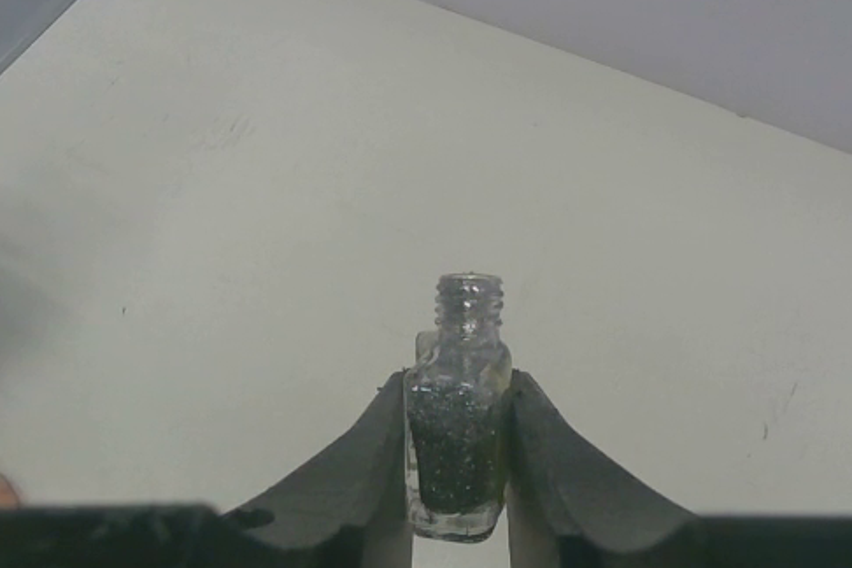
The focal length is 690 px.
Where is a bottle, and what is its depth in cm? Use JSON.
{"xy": [456, 384], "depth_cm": 11.8}
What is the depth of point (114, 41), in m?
0.716
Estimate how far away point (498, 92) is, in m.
0.672
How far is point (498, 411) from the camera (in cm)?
12.1
